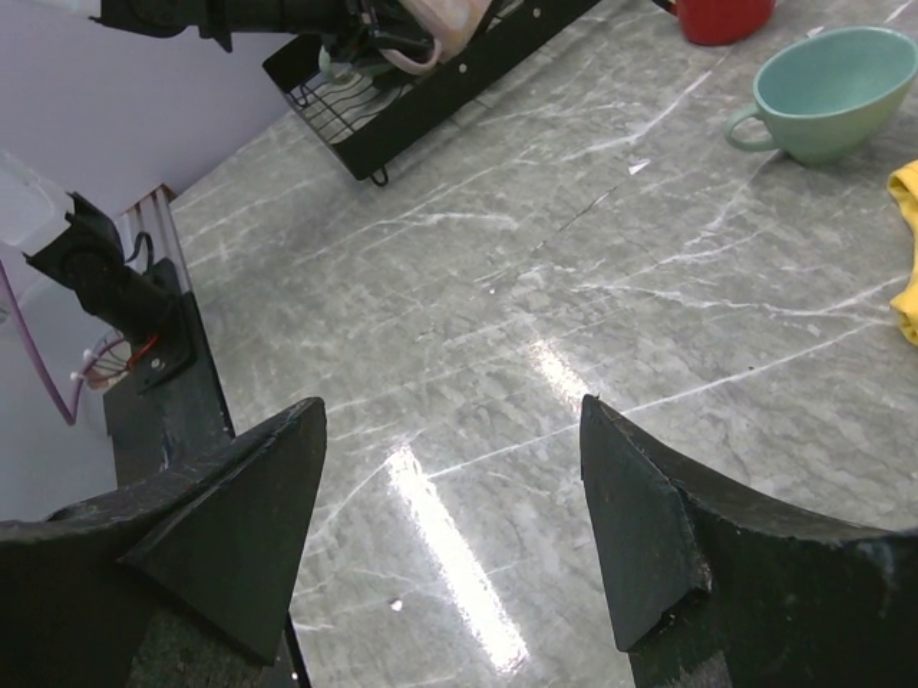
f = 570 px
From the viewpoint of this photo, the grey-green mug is 16 inches away.
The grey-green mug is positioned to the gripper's right.
